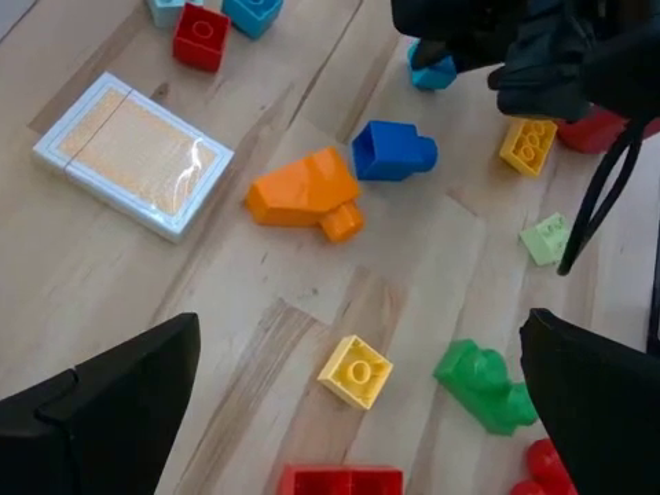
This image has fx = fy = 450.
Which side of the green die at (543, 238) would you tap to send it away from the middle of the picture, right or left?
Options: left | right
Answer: left
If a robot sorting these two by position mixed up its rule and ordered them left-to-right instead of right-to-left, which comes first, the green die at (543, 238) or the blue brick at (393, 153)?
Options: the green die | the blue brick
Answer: the blue brick
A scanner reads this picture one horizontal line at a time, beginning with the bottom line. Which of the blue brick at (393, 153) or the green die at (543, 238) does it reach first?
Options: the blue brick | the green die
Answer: the green die
